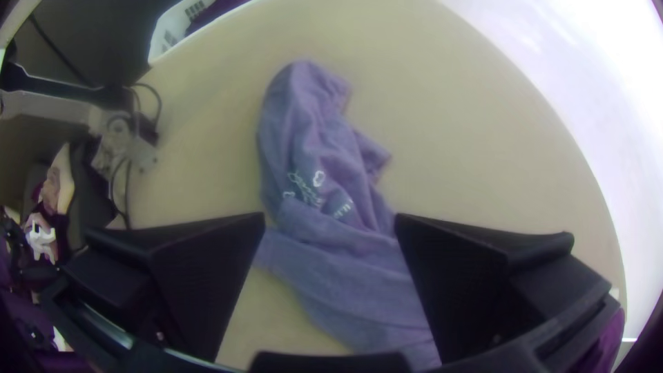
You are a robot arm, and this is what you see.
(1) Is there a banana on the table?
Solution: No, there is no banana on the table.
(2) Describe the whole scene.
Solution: A crumpled purple garment with pale printing lies on a beige tabletop, between the two dark jaws of a gripper. Part of a robot arm with cables is at the left, near some clutter. A bright white area is visible beyond the table at the upper right.
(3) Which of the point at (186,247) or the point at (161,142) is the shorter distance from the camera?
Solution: The nearer one is the point at (186,247).
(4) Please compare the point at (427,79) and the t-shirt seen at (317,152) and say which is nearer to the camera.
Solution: The t-shirt seen at (317,152) sits closer.
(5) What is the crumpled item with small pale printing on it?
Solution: It is a purple piece of fabric that looks like a T-shirt.
